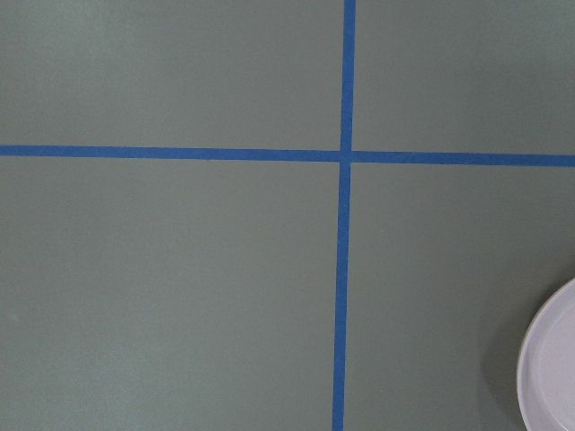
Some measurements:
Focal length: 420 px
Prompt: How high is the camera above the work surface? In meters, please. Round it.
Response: 0.37 metres

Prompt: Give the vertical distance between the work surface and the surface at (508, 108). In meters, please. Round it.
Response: 0.00 metres

